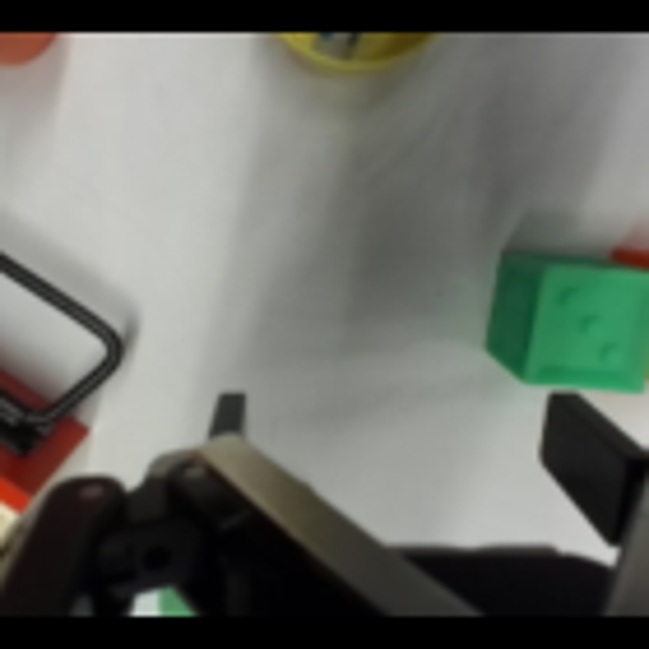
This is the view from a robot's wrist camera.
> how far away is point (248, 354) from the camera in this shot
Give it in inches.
Approximately 11.7 in.
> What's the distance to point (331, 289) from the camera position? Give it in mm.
Approximately 292 mm.
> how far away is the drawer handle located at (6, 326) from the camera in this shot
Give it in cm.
Approximately 28.7 cm.
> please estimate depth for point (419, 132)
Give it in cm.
Approximately 27.7 cm.
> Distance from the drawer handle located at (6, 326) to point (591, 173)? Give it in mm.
Approximately 308 mm.
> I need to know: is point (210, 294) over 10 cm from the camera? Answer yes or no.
Yes.
